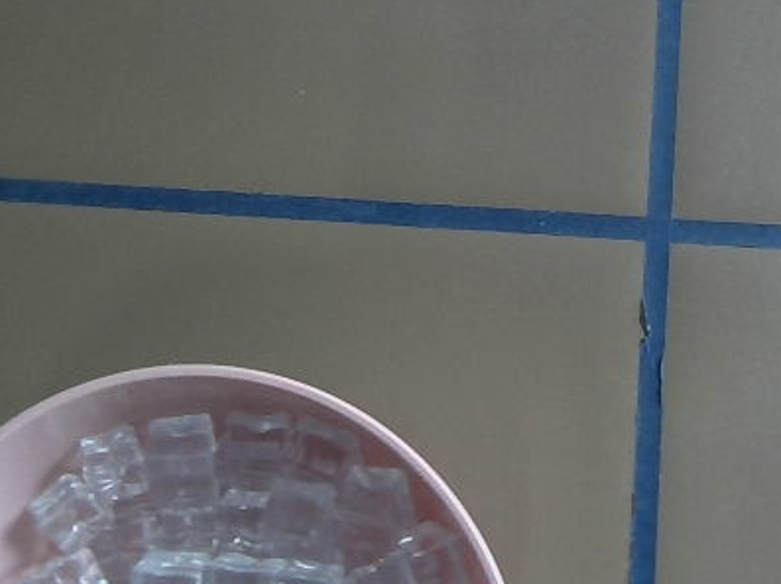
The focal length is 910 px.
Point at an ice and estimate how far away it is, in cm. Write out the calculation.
Location: (69, 514)
Endpoints: (46, 491), (92, 537)
Size in pixels = sqrt((92 - 46)^2 + (537 - 491)^2) = 65 px
Physical size: about 2.3 cm
Depth = focal length * physical size / size in pixels = 910 * 2.3 / 65 = 32.2 cm
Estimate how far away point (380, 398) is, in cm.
37.5
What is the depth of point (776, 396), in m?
0.37
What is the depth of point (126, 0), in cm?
40.1
